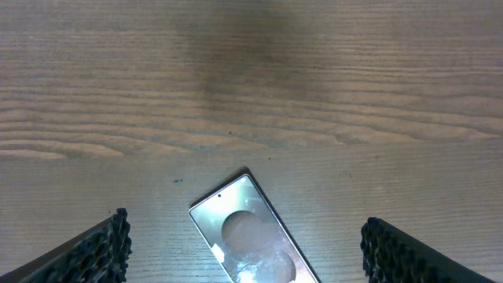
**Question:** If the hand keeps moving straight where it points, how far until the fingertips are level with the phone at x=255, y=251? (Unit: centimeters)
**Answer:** ~12.5 cm.

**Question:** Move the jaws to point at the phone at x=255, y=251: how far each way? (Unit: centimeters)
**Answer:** 0.3 cm to the right; 15.6 cm down.

